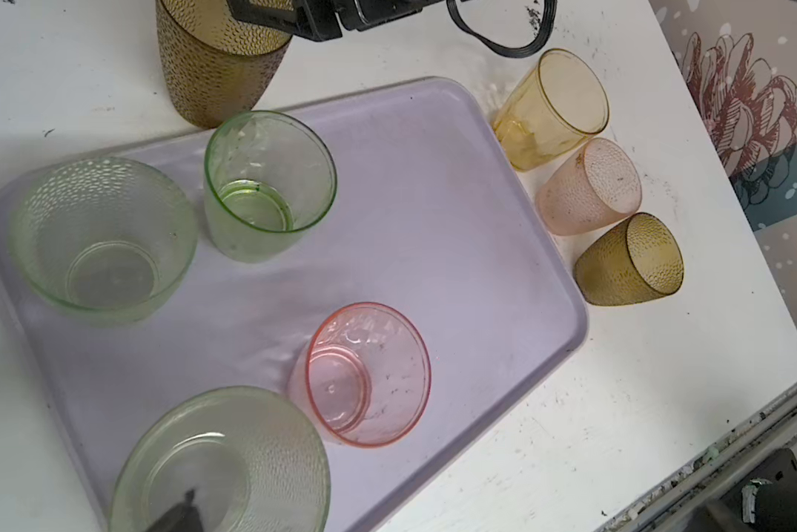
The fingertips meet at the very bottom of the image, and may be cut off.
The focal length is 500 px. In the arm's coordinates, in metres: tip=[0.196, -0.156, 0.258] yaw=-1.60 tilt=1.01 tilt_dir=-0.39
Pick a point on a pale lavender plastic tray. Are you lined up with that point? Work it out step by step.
Pale lavender plastic tray: pixel (428, 240)
Where the gripper would land if lowered straight down: (266, 515)
Gap right in the picture ≈ 0.127 m
Gap up in the picture ≈ 0.188 m
Picture right, in the arm's axes = (cos(yaw), sin(yaw)) = (cos(-1.60), sin(-1.60)) = (-0.029, -1.000)
Picture up, in the arm's axes = (-sin(yaw), cos(yaw)) = (1.000, -0.029)
Move = gap right × picture right + gap up × picture up = 0.127 × (-0.029, -1.000) + 0.188 × (1.000, -0.029) = (0.184, -0.132) m
New position = tip + move = (0.196, -0.156) + (0.184, -0.132) = (0.380, -0.288) m
Distance to move = √(0.184² + (-0.132)²) = 0.226 m
Lined up (within 0.02 m)? 0.226 ≥ 0.02, so no
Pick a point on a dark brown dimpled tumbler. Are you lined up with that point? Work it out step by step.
Dark brown dimpled tumbler: pixel (220, 57)
Where the gripper would land if lowered straight down: (266, 515)
Gap right in the picture ≈ -0.054 m
Gap up in the picture ≈ 0.214 m
Picture right, in the arm's axes = (cos(yaw), sin(yaw)) = (cos(-1.60), sin(-1.60)) = (-0.029, -1.000)
Picture up, in the arm's axes = (-sin(yaw), cos(yaw)) = (1.000, -0.029)
Move = gap right × picture right + gap up × picture up = -0.054 × (-0.029, -1.000) + 0.214 × (1.000, -0.029) = (0.216, 0.048) m
New position = tip + move = (0.196, -0.156) + (0.216, 0.048) = (0.412, -0.108) m
Distance to move = √(0.216² + 0.048²) = 0.221 m
Lined up (within 0.02 m)? 0.221 ≥ 0.02, so no
